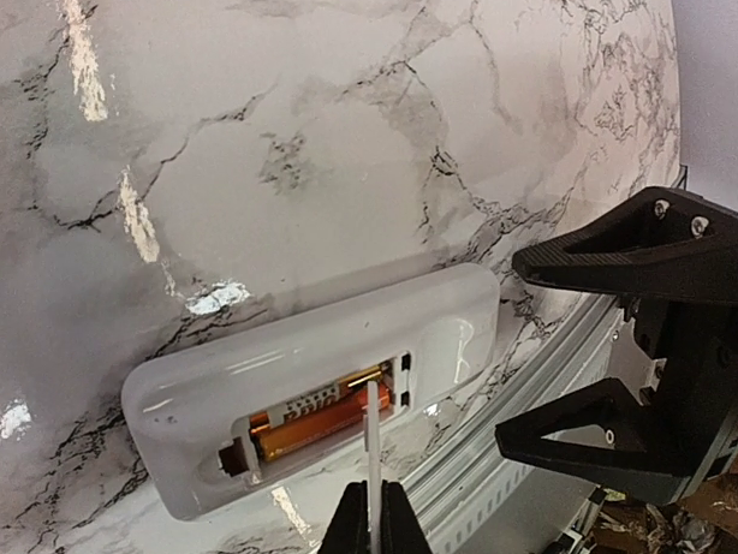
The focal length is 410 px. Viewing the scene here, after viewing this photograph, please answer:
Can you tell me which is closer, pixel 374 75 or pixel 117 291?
pixel 117 291

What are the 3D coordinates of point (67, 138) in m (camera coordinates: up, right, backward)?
(0.030, -0.064, -0.067)

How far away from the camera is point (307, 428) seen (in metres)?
0.101

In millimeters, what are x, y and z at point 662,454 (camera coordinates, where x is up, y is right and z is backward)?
(-69, 115, -119)

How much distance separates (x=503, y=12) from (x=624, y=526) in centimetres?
354.7

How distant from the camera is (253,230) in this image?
101 millimetres

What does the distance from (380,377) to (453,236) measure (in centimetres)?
6.3

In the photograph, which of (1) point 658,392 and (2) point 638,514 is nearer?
(1) point 658,392

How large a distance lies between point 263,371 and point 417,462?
4.64 inches

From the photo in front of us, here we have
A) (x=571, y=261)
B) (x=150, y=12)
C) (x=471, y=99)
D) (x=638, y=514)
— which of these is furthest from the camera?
(x=638, y=514)

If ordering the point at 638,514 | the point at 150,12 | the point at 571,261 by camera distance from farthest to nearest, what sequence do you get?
the point at 638,514, the point at 571,261, the point at 150,12

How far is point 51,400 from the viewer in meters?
0.075

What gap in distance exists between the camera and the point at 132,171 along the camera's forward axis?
7.8cm

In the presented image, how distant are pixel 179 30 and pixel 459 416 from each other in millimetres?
189

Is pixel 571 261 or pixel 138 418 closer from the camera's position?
pixel 138 418

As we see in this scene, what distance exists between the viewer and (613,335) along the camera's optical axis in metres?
0.327

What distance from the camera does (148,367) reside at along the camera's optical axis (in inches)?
3.19

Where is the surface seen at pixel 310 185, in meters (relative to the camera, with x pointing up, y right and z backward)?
(0.025, -0.016, -0.108)

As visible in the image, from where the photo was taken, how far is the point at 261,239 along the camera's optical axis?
103 mm

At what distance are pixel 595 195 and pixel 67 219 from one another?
0.270 metres

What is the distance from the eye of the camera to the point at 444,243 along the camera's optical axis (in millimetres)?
148

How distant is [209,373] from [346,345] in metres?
0.037

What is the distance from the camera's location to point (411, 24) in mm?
114
